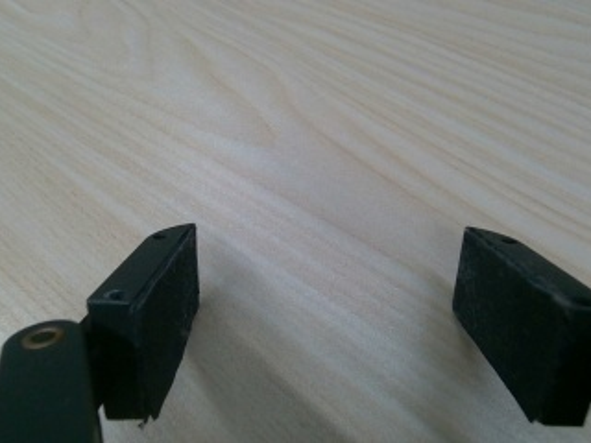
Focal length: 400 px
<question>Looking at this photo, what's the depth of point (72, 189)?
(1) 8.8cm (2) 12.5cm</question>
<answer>2</answer>
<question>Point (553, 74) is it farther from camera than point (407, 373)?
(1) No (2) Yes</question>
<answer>2</answer>
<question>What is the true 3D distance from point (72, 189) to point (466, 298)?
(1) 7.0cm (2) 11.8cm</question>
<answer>2</answer>
